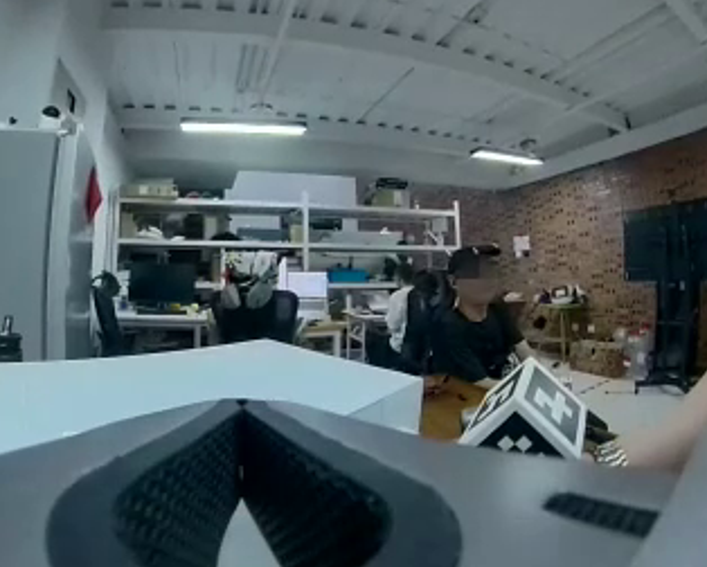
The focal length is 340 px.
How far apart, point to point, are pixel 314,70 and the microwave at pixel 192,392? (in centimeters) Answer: Around 307.8 centimeters.
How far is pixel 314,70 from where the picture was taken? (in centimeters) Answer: Around 267.3 centimeters.
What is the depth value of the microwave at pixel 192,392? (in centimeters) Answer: Around 32.4 centimeters.
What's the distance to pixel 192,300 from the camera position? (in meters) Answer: Around 2.838 meters.
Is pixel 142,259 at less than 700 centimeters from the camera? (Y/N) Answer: Y.
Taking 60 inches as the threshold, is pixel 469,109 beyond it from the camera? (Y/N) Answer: Y.
